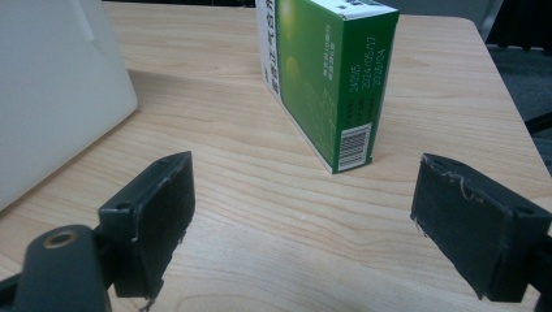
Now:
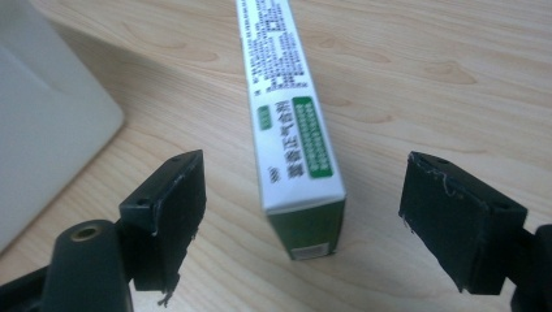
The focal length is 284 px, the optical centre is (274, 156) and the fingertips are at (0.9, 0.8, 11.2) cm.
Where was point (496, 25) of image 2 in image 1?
[427, 41]
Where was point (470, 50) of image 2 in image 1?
[416, 51]
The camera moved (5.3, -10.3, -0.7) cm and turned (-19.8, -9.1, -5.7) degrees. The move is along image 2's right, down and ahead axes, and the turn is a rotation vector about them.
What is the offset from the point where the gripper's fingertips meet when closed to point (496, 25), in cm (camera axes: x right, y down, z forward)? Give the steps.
Same point in image 1: (427, 41)
Lens distortion: small
Without the rotation = (427, 41) rotated by (19.8, 9.1, 5.7) degrees = (564, -99)
Shift in y = -99 - 25 = -124 px
Pixels from centre = -99 - 156 = -255 px
Depth = (focal length * move down - pixels from centre * move ahead) / shift = (284 * (-10.3) - (-255) * (-0.7)) / (-124) = (-2925.2 - 178.5) / (-124) = -3103.7 / (-124) = 25.0 cm
Right of the camera: about 19.8 cm
Down from the camera: about -11.8 cm
Offset = (right, down, depth) - fingertips = (19.8, -11.8, 25.0) - (0.9, 0.8, 11.2) = (18.9, -12.6, 13.8) cm
If I closed now, would that point be between the fingertips? no
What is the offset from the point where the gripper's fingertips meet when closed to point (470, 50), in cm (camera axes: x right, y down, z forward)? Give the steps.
Same point in image 1: (416, 51)
Lens distortion: small
Without the rotation = (416, 51) rotated by (19.8, 9.1, 5.7) degrees = (541, -82)
Shift in y = -82 - 50 = -132 px
Pixels from centre = -82 - 156 = -238 px
Depth = (focal length * move down - pixels from centre * move ahead) / shift = (284 * (-10.3) - (-238) * (-0.7)) / (-132) = (-2925.2 - 166.6) / (-132) = -3091.8 / (-132) = 23.4 cm
Right of the camera: about 16.3 cm
Down from the camera: about -9.0 cm
Offset = (right, down, depth) - fingertips = (16.3, -9.0, 23.4) - (0.9, 0.8, 11.2) = (15.4, -9.8, 12.2) cm
If I closed now, would that point be between the fingertips? no
